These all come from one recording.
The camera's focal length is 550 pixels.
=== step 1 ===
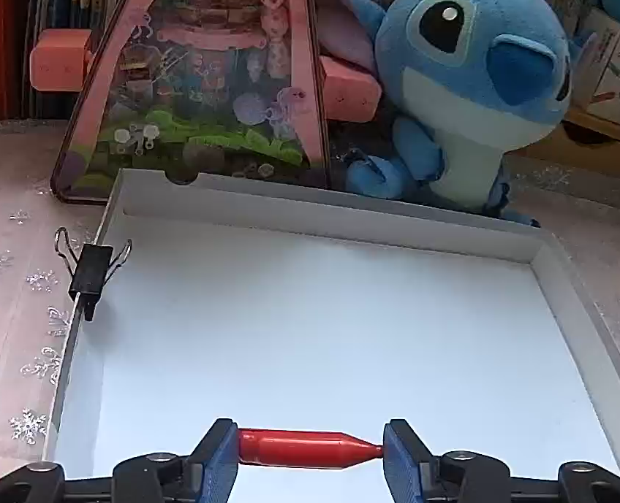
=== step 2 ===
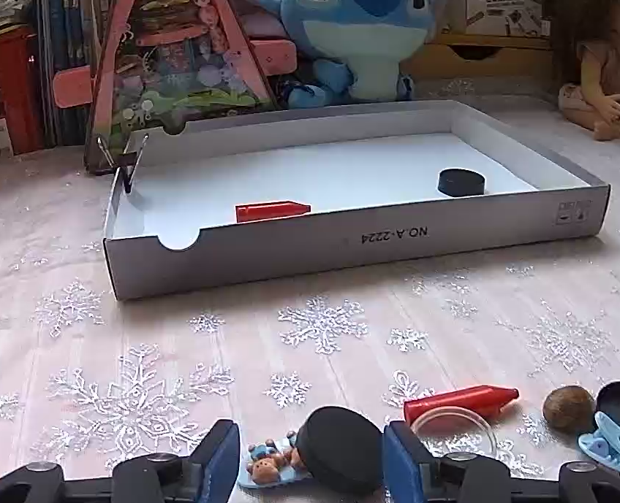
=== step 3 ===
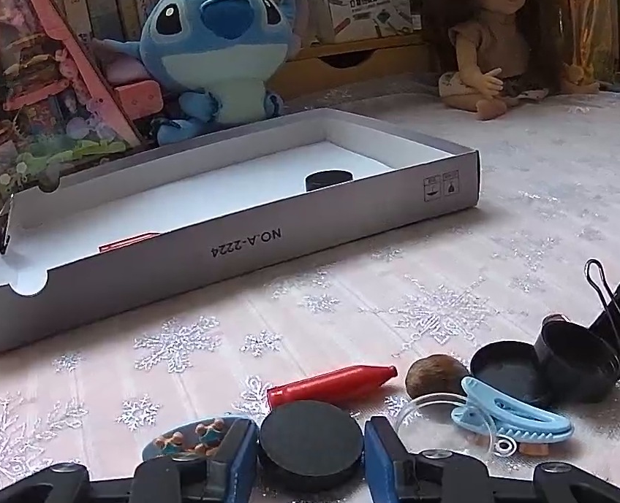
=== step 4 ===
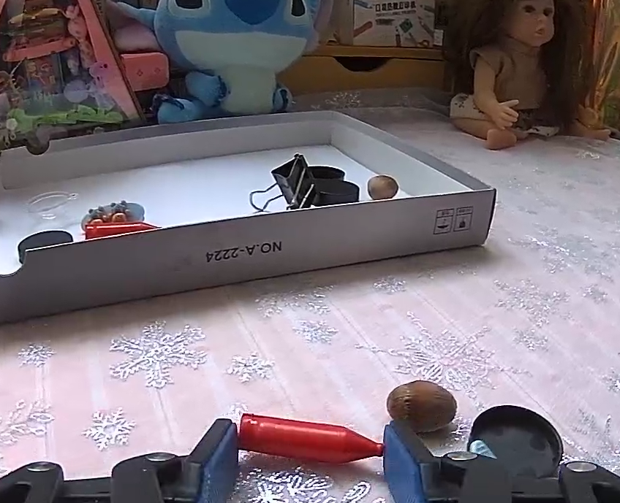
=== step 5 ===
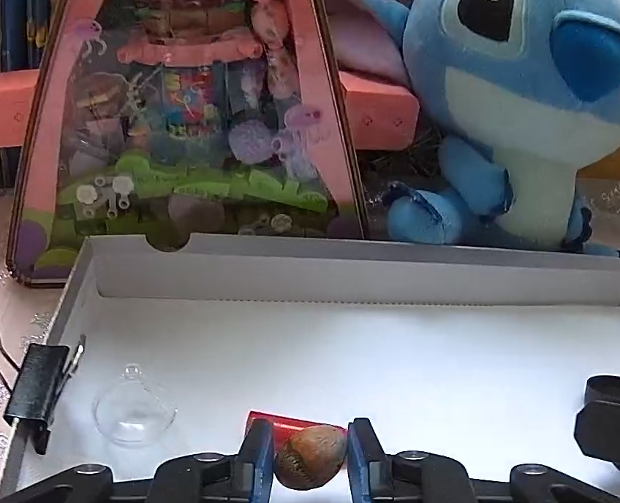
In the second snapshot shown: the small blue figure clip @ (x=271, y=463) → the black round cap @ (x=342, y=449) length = 2.3cm
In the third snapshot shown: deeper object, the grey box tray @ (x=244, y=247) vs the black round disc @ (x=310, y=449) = the grey box tray
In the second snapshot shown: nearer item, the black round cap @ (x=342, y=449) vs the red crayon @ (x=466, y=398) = the black round cap
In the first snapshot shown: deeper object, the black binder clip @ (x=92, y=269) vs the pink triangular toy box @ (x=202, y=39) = the pink triangular toy box
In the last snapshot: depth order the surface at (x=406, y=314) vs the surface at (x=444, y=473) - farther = the surface at (x=406, y=314)
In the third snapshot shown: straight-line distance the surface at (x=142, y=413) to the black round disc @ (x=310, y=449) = 7.8cm
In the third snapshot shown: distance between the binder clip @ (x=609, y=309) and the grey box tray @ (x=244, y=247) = 17.6cm
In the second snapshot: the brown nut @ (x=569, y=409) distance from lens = 18.0cm
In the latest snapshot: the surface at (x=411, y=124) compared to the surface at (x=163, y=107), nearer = the surface at (x=163, y=107)
